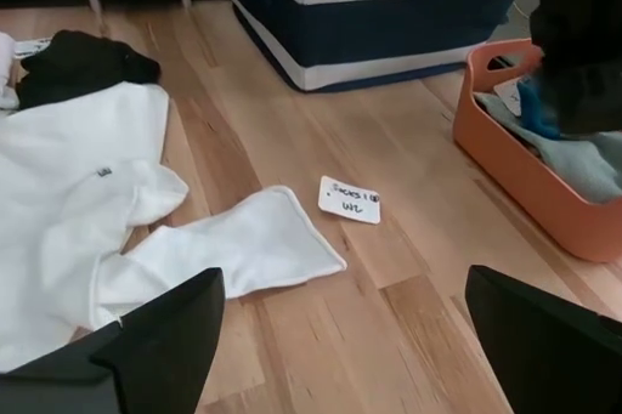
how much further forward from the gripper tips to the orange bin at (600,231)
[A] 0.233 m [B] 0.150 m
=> [B]
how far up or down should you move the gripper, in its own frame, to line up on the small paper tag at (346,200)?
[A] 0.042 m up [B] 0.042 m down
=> [B]
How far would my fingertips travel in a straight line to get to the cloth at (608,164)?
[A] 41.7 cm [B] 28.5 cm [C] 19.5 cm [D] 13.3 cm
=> [B]
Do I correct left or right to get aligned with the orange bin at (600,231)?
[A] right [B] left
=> [A]
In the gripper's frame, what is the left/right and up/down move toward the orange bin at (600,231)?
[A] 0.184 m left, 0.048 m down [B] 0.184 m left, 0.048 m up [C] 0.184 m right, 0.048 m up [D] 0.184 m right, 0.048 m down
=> [D]
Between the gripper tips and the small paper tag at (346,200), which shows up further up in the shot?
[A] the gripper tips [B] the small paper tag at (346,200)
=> [B]
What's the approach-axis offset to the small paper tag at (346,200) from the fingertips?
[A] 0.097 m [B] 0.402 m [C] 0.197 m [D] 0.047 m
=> [C]
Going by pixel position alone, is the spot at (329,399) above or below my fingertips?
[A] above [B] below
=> [B]
